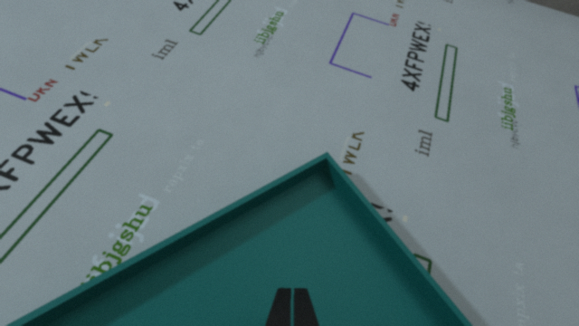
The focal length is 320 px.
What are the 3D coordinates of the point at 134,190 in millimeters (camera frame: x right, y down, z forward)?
(-87, 15, 177)

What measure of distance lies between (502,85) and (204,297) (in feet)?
0.902

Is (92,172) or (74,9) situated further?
(74,9)

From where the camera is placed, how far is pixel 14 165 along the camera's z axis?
6.96 inches

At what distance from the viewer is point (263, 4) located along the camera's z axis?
0.924ft

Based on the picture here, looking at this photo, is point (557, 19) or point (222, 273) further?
point (557, 19)

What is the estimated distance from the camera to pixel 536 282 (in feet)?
0.577

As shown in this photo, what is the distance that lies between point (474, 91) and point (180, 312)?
0.259m

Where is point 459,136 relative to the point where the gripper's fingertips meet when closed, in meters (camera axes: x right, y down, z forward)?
(0.120, -0.071, 0.102)

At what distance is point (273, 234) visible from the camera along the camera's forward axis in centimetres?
17.0

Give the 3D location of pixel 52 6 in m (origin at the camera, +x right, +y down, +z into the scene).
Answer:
(-0.186, -0.123, 0.249)

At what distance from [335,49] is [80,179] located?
204mm

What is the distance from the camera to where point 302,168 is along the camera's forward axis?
17.7 centimetres

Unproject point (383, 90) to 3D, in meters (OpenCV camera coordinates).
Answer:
(0.072, -0.056, 0.242)

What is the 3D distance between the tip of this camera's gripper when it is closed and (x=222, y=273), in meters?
0.048

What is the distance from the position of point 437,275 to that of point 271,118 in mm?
137

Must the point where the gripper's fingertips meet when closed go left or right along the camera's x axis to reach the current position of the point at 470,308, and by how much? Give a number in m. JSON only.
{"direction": "right", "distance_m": 0.093}

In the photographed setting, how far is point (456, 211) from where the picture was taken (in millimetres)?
194

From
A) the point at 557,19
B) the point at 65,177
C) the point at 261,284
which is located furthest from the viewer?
the point at 557,19

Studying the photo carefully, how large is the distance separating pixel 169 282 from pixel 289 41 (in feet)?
0.654

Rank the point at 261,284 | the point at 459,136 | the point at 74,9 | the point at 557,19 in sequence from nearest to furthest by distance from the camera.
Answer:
the point at 261,284 < the point at 459,136 < the point at 74,9 < the point at 557,19

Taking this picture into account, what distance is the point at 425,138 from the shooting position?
8.73 inches

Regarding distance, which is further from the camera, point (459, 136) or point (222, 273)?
point (459, 136)

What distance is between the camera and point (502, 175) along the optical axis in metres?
0.212

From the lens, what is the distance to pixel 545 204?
8.04 inches

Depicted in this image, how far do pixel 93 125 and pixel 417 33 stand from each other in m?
0.270
